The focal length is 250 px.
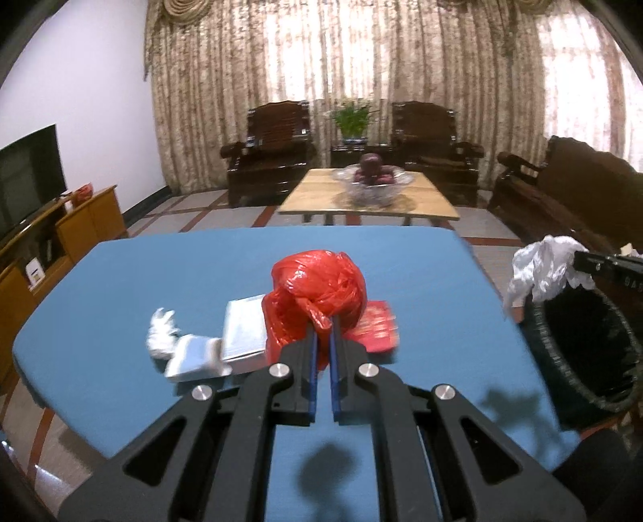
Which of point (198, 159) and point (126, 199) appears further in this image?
point (198, 159)

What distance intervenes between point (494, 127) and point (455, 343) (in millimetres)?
3338

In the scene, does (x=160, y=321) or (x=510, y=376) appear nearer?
(x=510, y=376)

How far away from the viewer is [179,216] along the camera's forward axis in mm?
2261

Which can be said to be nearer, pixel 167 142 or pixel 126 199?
pixel 126 199

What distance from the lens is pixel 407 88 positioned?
2.175 metres

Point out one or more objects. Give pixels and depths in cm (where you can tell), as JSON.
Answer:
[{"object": "crumpled red plastic bag", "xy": [318, 297], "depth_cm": 12.2}, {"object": "blue table", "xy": [193, 273], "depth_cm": 48.1}, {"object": "white paper cup", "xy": [197, 359], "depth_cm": 26.3}, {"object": "black trash bin", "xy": [583, 353]}, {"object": "white wad", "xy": [161, 333], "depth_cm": 29.5}, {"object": "white bag", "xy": [543, 269]}]

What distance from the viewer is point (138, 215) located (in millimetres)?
2468

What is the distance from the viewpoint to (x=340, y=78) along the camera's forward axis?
7.208ft

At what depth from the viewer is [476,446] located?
0.146ft

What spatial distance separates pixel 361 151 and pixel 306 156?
0.509 metres

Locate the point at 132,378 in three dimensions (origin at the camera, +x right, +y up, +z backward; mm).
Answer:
(-291, -176, -259)

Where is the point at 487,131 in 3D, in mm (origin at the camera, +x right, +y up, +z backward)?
(2084, 1665, -2290)

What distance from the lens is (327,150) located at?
269.6cm

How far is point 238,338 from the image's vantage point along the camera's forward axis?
29.3cm

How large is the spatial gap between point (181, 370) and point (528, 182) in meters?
2.673

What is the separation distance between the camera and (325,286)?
0.128m

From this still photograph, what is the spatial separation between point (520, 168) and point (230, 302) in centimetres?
252.2
